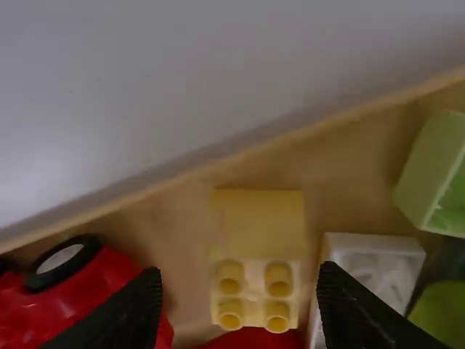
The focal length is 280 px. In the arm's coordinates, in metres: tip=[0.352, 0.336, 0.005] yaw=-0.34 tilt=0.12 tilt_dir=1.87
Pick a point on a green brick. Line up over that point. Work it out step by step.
Green brick: pixel (436, 171)
Spot straight below the gripper: (241, 271)
Error right in the image ≈ 0.056 m
Error up in the image ≈ 0.039 m
Image right, in the arm's axes = (cos(yaw), sin(yaw)) = (cos(-0.34), sin(-0.34)) = (0.943, -0.333)
Image up, in the arm's axes = (-sin(yaw), cos(yaw)) = (0.333, 0.943)
Move = error right × image right + error up × image up = 0.056 × (0.943, -0.333) + 0.039 × (0.333, 0.943) = (0.066, 0.018) m
Target = tip + move = (0.352, 0.336) + (0.066, 0.018) = (0.418, 0.354) m
Distance to move = √(0.066² + 0.018²) = 0.068 m
Lined up already (within 0.02 m)? 0.068 ≥ 0.02, so no
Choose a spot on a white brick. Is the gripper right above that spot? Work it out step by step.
White brick: pixel (374, 270)
Spot straight below the gripper: (241, 271)
Error right in the image ≈ 0.049 m
Error up in the image ≈ -0.004 m
Image right, in the arm's axes = (cos(yaw), sin(yaw)) = (cos(-0.34), sin(-0.34)) = (0.943, -0.333)
Image up, in the arm's axes = (-sin(yaw), cos(yaw)) = (0.333, 0.943)
Move = error right × image right + error up × image up = 0.049 × (0.943, -0.333) + (-0.004) × (0.333, 0.943) = (0.045, -0.020) m
Target = tip + move = (0.352, 0.336) + (0.045, -0.020) = (0.397, 0.316) m
Distance to move = √(0.045² + (-0.020)²) = 0.049 m
Lined up (within 0.02 m)? 0.049 ≥ 0.02, so no
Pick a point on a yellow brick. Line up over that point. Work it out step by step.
Yellow brick: pixel (258, 226)
Spot straight below the gripper: (241, 271)
Error right in the image ≈ 0.005 m
Error up in the image ≈ 0.015 m
Image right, in the arm's axes = (cos(yaw), sin(yaw)) = (cos(-0.34), sin(-0.34)) = (0.943, -0.333)
Image up, in the arm's axes = (-sin(yaw), cos(yaw)) = (0.333, 0.943)
Move = error right × image right + error up × image up = 0.005 × (0.943, -0.333) + 0.015 × (0.333, 0.943) = (0.010, 0.012) m
Target = tip + move = (0.352, 0.336) + (0.010, 0.012) = (0.362, 0.348) m
Distance to move = √(0.010² + 0.012²) = 0.016 m
Lined up already (within 0.02 m)? 0.016 < 0.02, so yes
